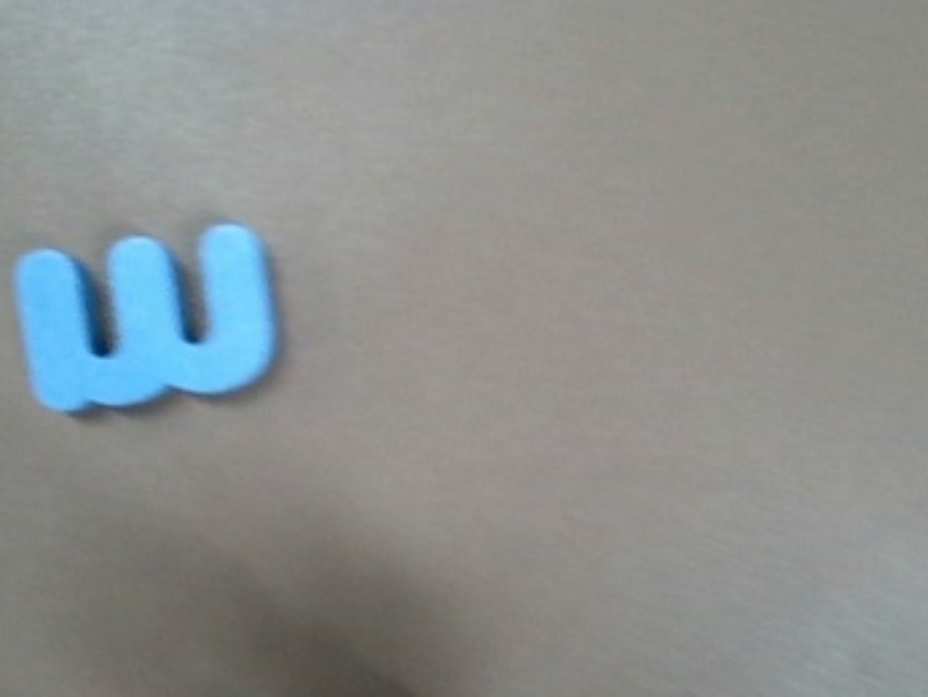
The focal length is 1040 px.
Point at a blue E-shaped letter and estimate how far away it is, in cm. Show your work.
Location: (146, 320)
Edges: (21, 338), (273, 302)
Apparent size = √((273 − 21)² + (338 − 302)²) = 255 px
Physical size ≈ 3.8 cm
Distance from the camera = focal length × physical size / apparent size = 1040 × 3.8 / 255 = 15.5 cm
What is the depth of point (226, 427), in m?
0.16
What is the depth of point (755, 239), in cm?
16.2
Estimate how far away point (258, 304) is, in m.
0.15
